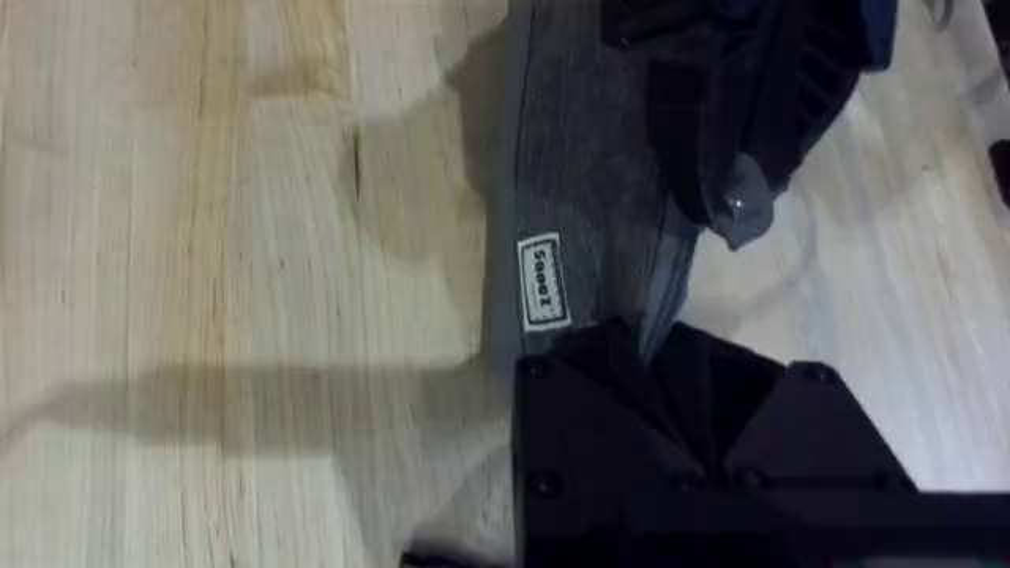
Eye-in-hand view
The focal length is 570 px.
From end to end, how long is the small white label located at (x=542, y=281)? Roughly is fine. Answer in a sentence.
I'd guess 3 cm.
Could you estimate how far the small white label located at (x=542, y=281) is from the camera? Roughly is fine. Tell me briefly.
21 cm, roughly.
